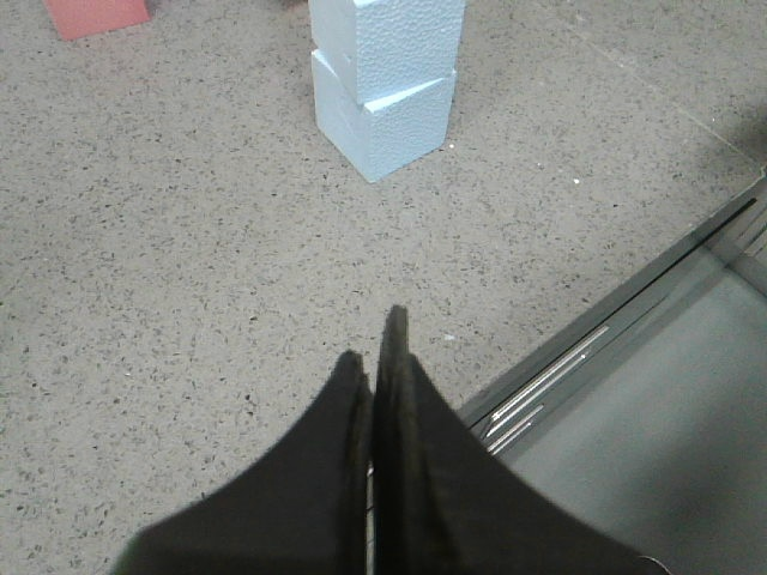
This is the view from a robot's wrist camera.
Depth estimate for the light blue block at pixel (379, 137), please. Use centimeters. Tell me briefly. Roughly 32.8 centimeters from the viewpoint.
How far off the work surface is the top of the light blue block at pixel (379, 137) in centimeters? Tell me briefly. Its top is 5.7 centimeters up.
